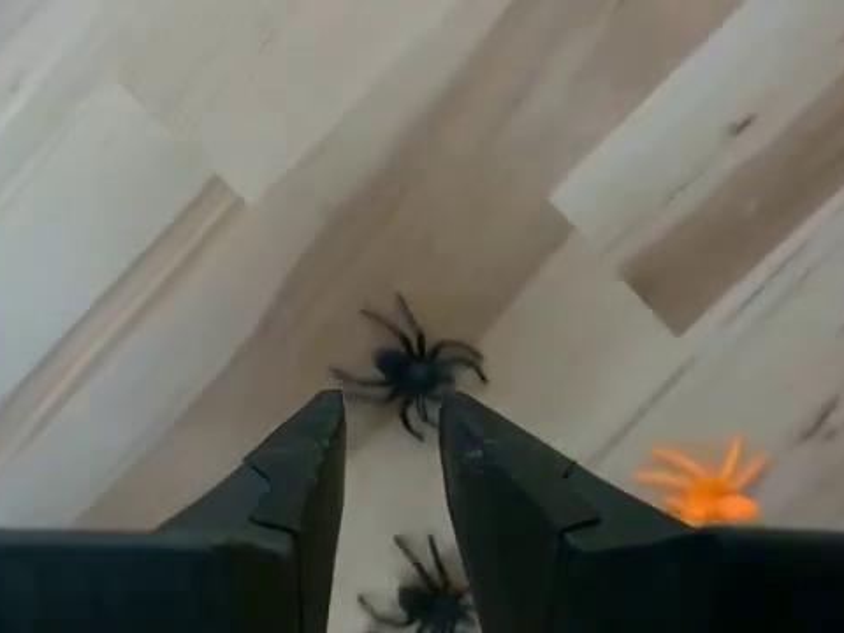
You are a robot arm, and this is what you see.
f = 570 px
> The orange spider at (707, 500): nearer than 10 cm to the end effector's fingertips? Answer yes or no.
Yes
> Quick one: lateral offset from the jaws to the small black spider at (415, 368)?
The left/right displacement of the small black spider at (415, 368) relative to the tool tip is 0.5 cm to the right.
> Distance the end effector must still advance to draw even with the small black spider at (415, 368)?
Counting only the direction the gripper points, the small black spider at (415, 368) is ahead of the jaw tips by 2.1 cm.
